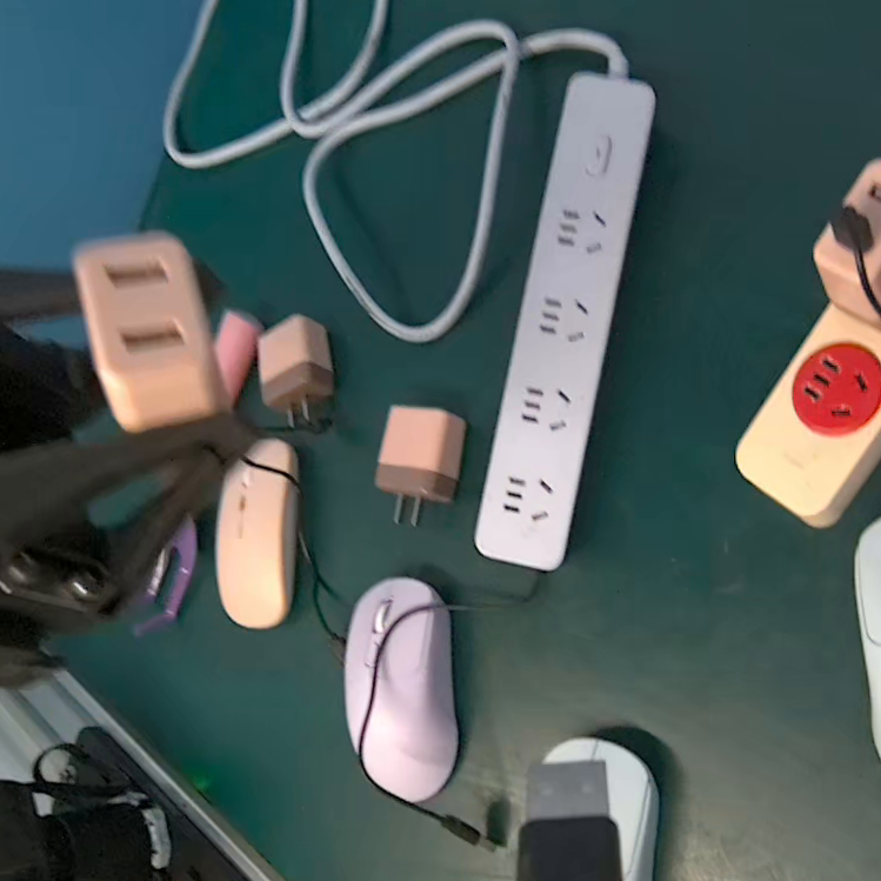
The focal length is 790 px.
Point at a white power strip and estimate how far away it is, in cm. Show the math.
Pixel: (539, 451)
Edges: (515, 564), (615, 79)
Span in the image = √((615 - 515)² + (564 - 79)²) = 495 px
Actual span ≈ 23.2 cm
Distance = focal length · actual span / span in the image = 790 · 23.2 / 495 = 37.0 cm
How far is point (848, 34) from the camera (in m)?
0.377
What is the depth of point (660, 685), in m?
0.379
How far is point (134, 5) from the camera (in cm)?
61.8
